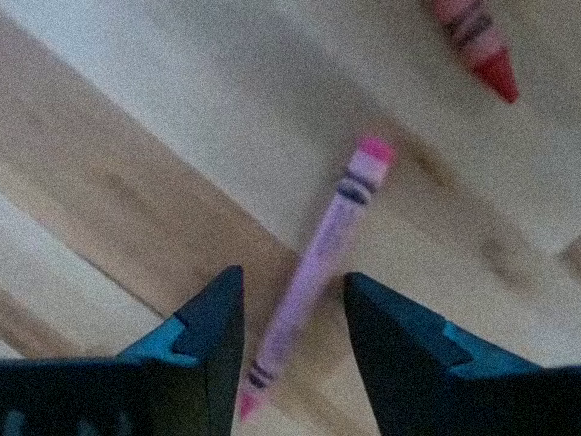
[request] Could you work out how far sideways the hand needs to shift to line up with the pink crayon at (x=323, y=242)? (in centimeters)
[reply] Right 0.4 centimetres.
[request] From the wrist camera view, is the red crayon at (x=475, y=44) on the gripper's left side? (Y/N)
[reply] N.
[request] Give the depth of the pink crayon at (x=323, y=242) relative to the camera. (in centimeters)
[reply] ~10.7 centimetres.
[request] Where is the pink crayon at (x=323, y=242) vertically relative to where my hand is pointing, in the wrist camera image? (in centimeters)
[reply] Up 1.2 centimetres.
